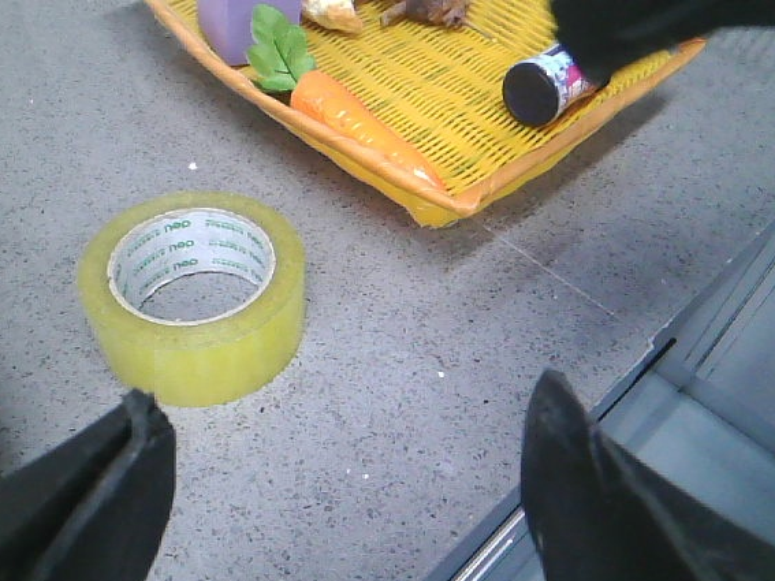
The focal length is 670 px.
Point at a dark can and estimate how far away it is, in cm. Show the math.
Position in the image: (547, 85)
Edges: (526, 59), (564, 110)
Size in pixels = sqrt((564 - 526)**2 + (110 - 59)**2) = 64 px
Physical size ~ 4.4 cm
Distance from the camera = focal length * physical size / size in pixels = 670 * 4.4 / 64 = 46.1 cm
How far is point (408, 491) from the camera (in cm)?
31.3
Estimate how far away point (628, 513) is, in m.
0.082
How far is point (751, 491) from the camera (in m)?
1.237
